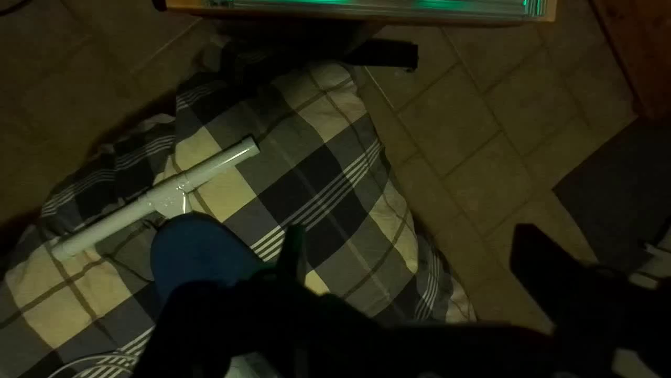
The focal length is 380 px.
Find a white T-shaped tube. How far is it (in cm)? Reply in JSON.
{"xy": [162, 195], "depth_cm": 60.4}
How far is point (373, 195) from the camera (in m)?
0.722
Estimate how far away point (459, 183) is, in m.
1.421
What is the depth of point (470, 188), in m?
1.432
